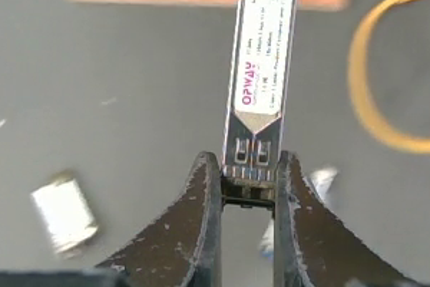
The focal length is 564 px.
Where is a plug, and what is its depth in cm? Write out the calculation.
Position in the image: (259, 64)
Edges: (230, 82), (286, 89)
Apparent size = √((286 − 230)² + (89 − 82)²) = 56 px
True size ≈ 1.3 cm
Distance from the camera = focal length × true size ÷ apparent size = 564 × 1.3 ÷ 56 = 13.1 cm
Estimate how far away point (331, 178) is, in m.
0.42
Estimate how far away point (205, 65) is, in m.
0.44
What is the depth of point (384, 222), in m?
0.42
